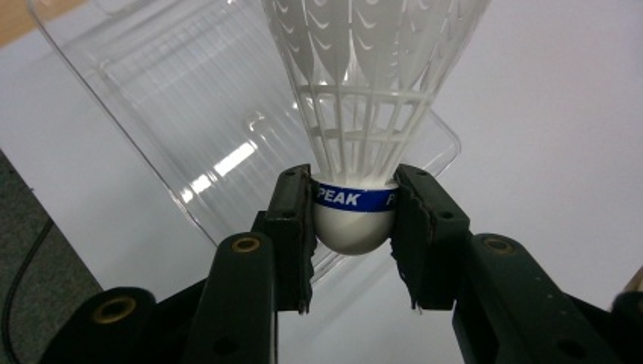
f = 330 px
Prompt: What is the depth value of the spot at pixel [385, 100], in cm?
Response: 7.7 centimetres.

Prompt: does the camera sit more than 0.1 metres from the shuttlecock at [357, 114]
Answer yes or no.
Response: No.

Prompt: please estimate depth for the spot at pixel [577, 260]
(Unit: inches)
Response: 10.9 inches.

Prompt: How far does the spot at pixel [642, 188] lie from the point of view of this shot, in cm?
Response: 29.6 centimetres.

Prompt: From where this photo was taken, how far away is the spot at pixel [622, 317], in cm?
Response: 5.8 centimetres.

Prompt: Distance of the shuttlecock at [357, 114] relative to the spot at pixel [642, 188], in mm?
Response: 355 millimetres.

